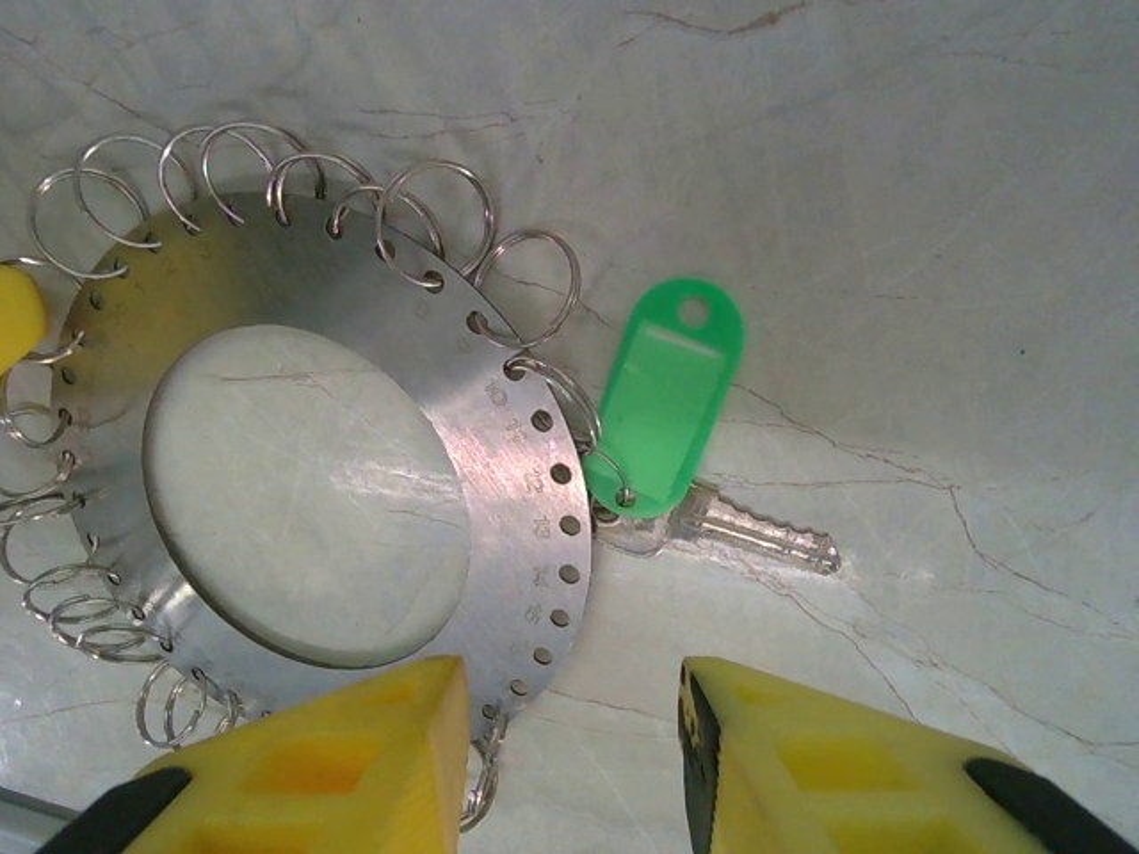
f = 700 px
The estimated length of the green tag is 49 millimeters.
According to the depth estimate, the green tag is 132 millimeters from the camera.
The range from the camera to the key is 143 millimeters.
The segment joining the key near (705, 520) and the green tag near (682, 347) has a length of 37 millimeters.
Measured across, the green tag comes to 22 millimeters.
